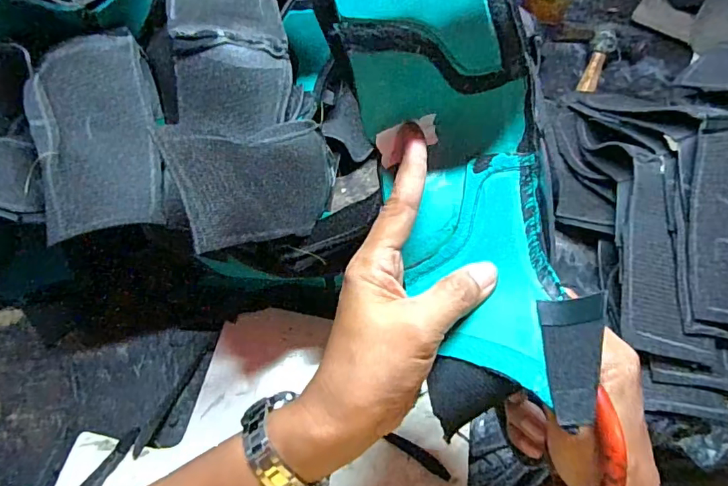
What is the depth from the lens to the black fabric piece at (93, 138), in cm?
38.0
